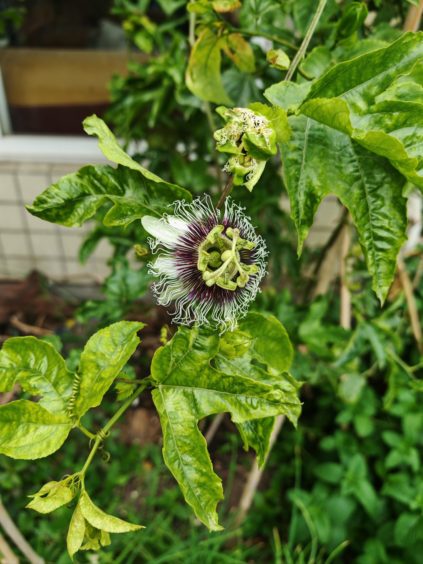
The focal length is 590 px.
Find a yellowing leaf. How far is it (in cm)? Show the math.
Pixel: (207, 69)
Edge pixels: (204, 29), (209, 101)
Size in pixels = sqrt((209 - 204)^2 + (101 - 29)^2) = 72 px
Real size ≈ 5.1 cm
Distance = focal length * real size / size in pixels = 590 * 5.1 / 72 = 41.8 cm
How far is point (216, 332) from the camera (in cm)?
30.5
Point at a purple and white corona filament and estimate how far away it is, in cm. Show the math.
Pixel: (206, 262)
Edge pixels: (183, 200), (231, 329)
Size in pixels = sqrt((231 - 183)^2 + (329 - 200)^2) = 138 px
Real size ≈ 7.1 cm
Distance = focal length * real size / size in pixels = 590 * 7.1 / 138 = 30.4 cm
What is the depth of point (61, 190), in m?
0.30
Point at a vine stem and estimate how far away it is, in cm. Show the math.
Pixel: (108, 427)
Edge pixels: (78, 473), (145, 378)
Size in pixels = sqrt((145 - 78)^2 + (473 - 378)^2) = 116 px
Real size ≈ 5.7 cm
Distance = focal length * real size / size in pixels = 590 * 5.7 / 116 = 29.0 cm
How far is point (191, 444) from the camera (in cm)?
28.4
